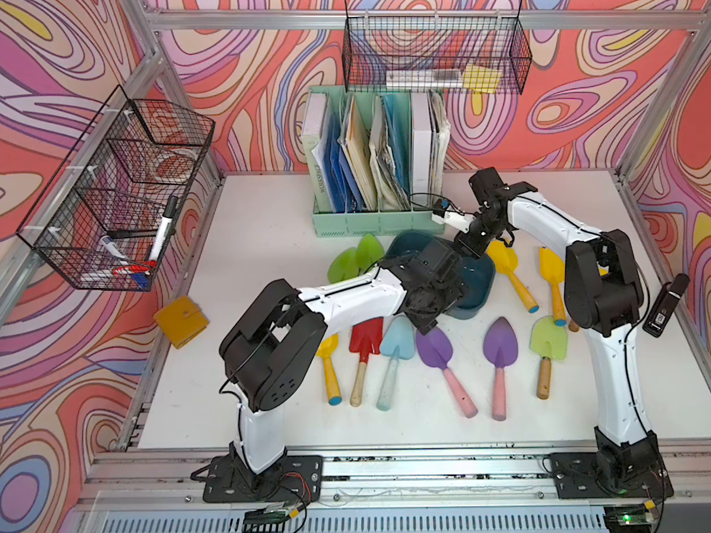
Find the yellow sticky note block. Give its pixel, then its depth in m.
(183, 320), 0.940 m
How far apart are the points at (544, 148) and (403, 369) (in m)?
0.73
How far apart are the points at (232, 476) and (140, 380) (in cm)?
32.6
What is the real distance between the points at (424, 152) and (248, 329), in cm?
60.9
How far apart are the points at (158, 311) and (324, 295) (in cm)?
61.3
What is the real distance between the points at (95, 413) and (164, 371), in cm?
12.8
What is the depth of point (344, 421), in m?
0.82
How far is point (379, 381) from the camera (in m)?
0.86
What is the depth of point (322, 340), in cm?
48.8
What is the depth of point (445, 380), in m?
0.86
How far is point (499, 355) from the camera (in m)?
0.89
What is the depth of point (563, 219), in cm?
67.4
